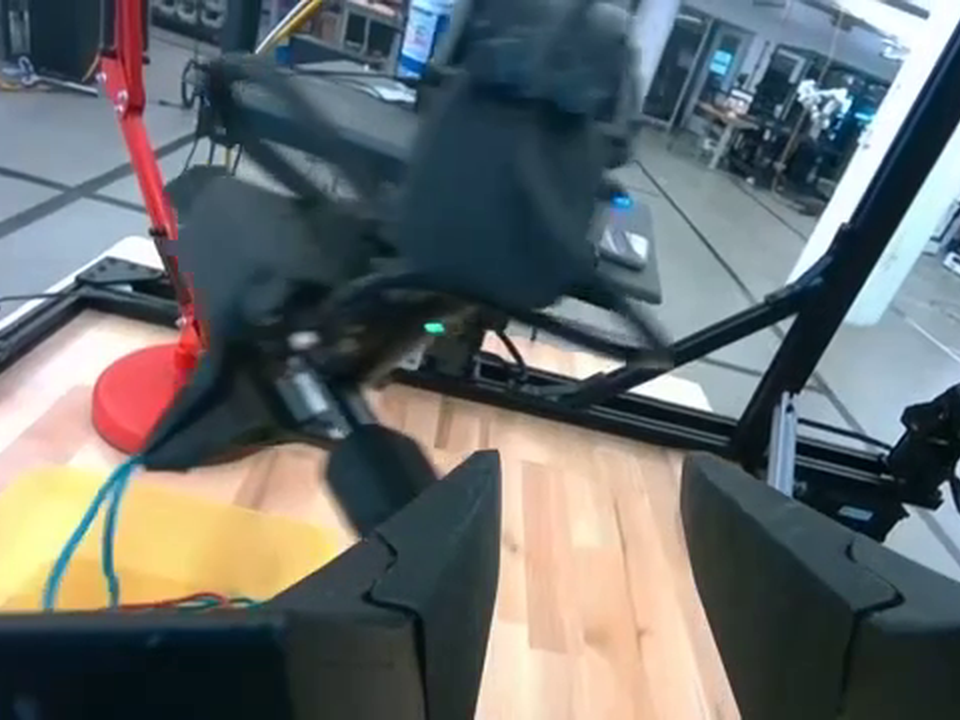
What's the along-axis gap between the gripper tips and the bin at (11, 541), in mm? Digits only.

225

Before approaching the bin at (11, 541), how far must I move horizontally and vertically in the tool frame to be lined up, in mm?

left: 323 and down: 172

